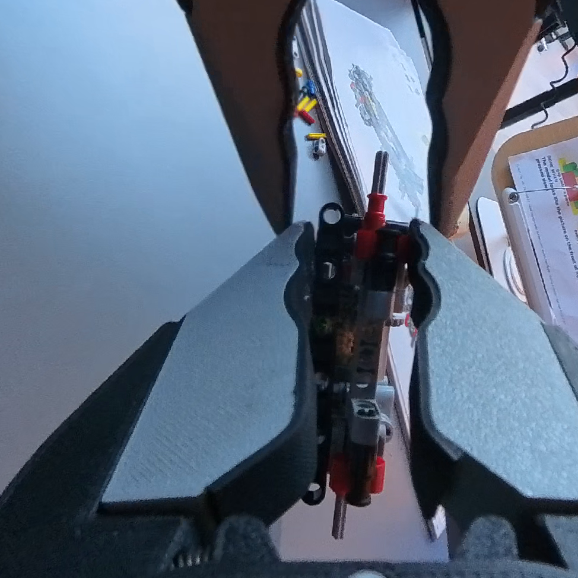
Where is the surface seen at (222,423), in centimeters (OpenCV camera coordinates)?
(-0.9, 2.0, 7.7)

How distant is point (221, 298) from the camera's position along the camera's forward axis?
0.342 feet

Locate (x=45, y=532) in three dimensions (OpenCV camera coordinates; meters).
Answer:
(-0.029, 0.030, 0.066)

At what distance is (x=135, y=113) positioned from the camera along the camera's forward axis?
0.301 m

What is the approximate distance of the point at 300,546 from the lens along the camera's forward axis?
0.306 meters

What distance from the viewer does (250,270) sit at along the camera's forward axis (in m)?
0.112

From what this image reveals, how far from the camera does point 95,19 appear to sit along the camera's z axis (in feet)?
0.980

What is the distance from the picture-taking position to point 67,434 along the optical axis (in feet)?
0.258

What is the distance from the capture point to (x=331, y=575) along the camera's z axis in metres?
0.053

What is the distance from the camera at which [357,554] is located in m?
0.336

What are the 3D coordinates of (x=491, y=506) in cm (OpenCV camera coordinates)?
(2.8, 3.0, 6.3)

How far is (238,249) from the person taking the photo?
330 mm
